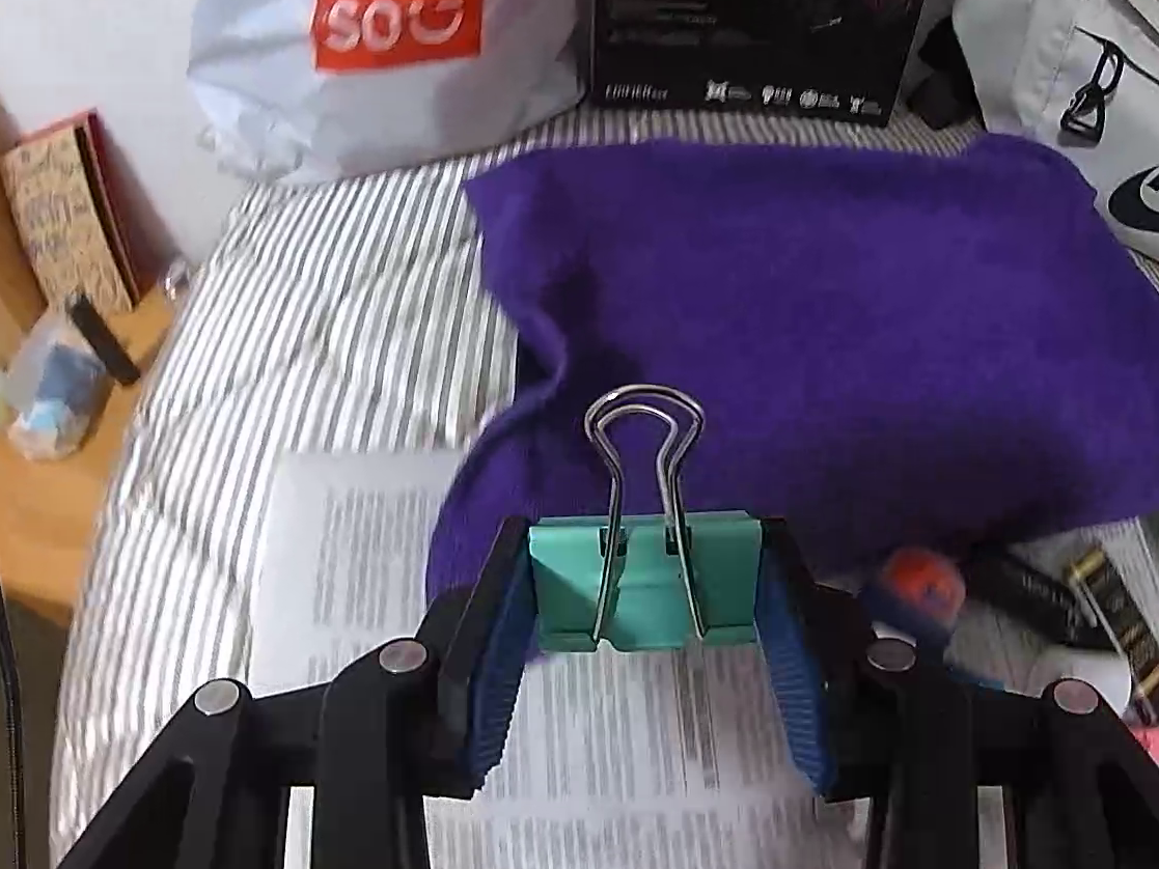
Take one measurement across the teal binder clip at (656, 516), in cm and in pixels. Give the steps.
Actual size ≈ 3.7 cm
Endpoints: (543, 519), (749, 515)
Size in pixels = √((749 - 543)² + (519 - 515)²) = 206 px
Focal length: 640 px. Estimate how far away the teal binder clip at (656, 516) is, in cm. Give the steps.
Depth = focal length × actual size / size in pixels = 640 × 3.7 / 206 = 11.5 cm
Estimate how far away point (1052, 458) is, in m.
0.238
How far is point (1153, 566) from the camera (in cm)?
20.9
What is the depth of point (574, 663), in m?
0.190
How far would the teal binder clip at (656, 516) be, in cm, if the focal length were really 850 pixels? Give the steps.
Depth = focal length × actual size / size in pixels = 850 × 3.7 / 206 = 15.3 cm
